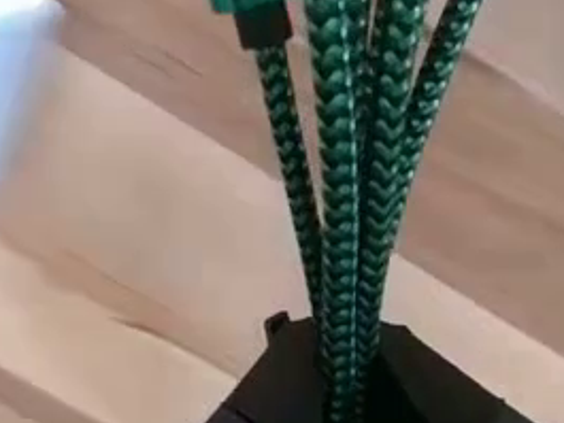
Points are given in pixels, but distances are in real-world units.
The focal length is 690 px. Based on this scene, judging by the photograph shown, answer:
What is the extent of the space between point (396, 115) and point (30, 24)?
0.326 feet

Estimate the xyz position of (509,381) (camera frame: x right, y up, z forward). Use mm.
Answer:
(53, -40, 161)

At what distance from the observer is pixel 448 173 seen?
5.69 inches

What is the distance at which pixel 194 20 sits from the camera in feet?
0.46

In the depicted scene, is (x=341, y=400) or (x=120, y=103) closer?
(x=341, y=400)

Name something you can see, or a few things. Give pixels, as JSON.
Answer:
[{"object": "green cable", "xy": [330, 341]}]

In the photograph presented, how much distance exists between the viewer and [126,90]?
0.15 meters

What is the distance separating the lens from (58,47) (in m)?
0.15

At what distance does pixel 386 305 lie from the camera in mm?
158

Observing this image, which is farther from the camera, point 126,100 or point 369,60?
point 126,100

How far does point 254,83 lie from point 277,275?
0.145ft

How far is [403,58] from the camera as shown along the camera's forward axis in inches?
2.85

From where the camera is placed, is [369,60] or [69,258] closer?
[369,60]

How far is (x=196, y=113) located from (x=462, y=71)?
0.182ft

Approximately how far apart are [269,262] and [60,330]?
5.9cm

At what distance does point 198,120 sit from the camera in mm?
149

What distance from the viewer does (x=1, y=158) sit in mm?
159

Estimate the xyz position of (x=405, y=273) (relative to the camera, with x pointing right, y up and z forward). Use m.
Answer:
(0.028, -0.014, 0.154)
